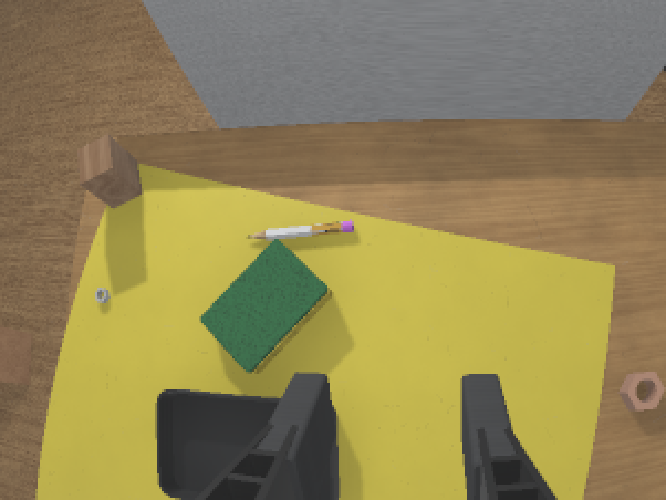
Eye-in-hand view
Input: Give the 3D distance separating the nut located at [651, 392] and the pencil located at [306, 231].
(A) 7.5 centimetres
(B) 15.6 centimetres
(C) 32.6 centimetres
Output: C
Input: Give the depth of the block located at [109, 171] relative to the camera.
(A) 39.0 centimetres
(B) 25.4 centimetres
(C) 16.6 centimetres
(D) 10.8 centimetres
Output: A
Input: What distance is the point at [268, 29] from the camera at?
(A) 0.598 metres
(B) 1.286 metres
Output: A
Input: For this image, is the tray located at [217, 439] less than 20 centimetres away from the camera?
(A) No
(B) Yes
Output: A
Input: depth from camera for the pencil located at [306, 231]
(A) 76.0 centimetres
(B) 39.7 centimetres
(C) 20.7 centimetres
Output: B
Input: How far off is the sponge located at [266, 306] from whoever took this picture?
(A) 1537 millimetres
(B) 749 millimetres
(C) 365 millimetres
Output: C
